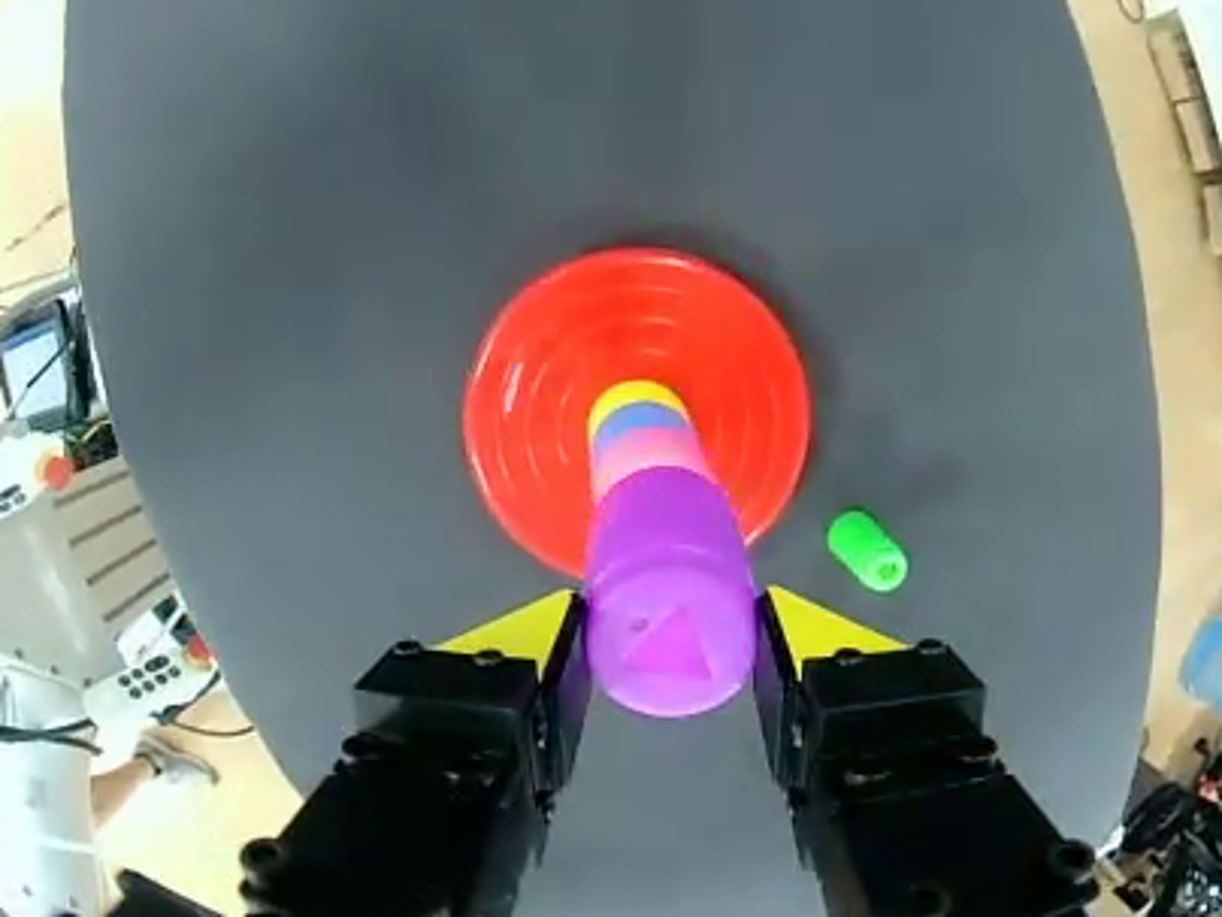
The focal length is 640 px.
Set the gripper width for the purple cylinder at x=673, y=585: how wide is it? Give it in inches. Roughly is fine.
About 1 in across.
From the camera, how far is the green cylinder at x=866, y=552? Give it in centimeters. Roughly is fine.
It's 31 cm away.
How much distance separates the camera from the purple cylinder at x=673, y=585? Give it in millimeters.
Around 100 mm.
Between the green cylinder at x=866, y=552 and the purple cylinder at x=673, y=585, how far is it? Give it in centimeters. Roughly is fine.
They're about 23 cm apart.
